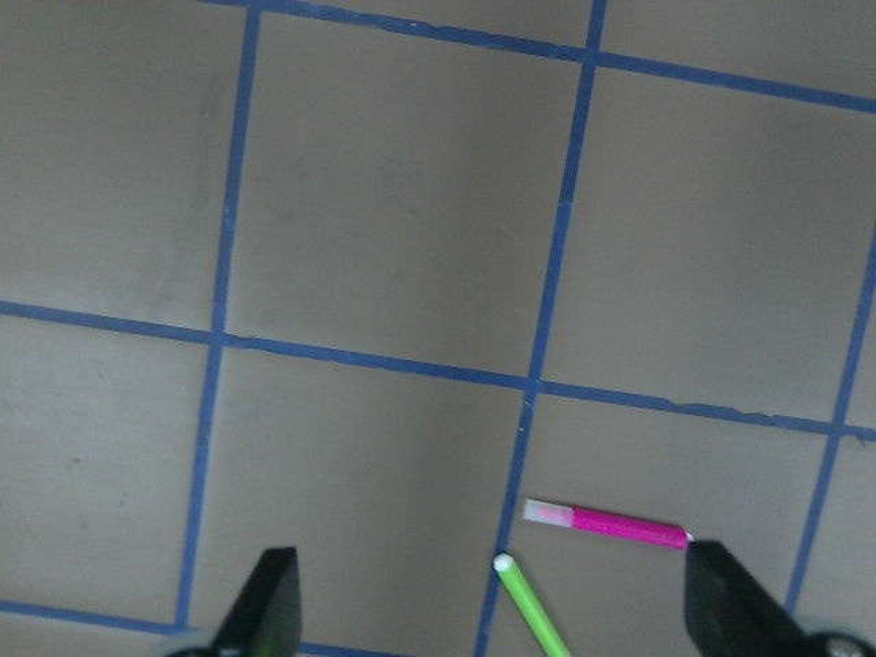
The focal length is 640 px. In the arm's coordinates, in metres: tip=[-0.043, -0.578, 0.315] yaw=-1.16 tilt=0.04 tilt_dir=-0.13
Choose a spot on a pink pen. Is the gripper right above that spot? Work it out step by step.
Pink pen: pixel (627, 527)
Spot straight below the gripper: (449, 373)
Gap right in the picture ≈ 0.134 m
Gap up in the picture ≈ -0.123 m
Picture right, in the arm's axes = (cos(yaw), sin(yaw)) = (cos(-1.16), sin(-1.16)) = (0.399, -0.917)
Picture up, in the arm's axes = (-sin(yaw), cos(yaw)) = (0.917, 0.399)
Move = gap right × picture right + gap up × picture up = 0.134 × (0.399, -0.917) + (-0.123) × (0.917, 0.399) = (-0.059, -0.172) m
New position = tip + move = (-0.043, -0.578) + (-0.059, -0.172) = (-0.102, -0.750) m
Length of the move = √((-0.059)² + (-0.172)²) = 0.182 m
Lined up (within 0.02 m)? 0.182 ≥ 0.02, so no
